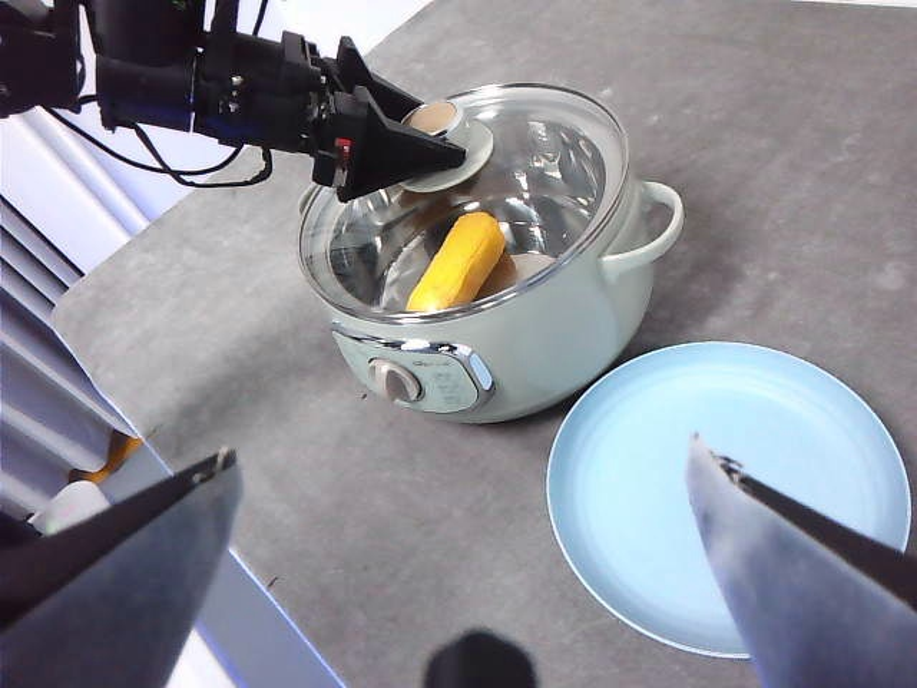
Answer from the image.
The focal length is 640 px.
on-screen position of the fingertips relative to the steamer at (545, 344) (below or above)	Below.
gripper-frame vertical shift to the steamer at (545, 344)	Down: 7.7cm.
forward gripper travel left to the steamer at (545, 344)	26.5cm.
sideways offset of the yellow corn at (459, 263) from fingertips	Left: 0.7cm.
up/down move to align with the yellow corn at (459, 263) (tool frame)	Down: 4.8cm.
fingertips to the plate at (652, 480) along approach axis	23.9cm.
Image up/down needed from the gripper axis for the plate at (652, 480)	Down.
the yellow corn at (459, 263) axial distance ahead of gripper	35.9cm.
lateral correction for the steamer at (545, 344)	Right: 4.8cm.
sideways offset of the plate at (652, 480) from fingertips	Right: 11.8cm.
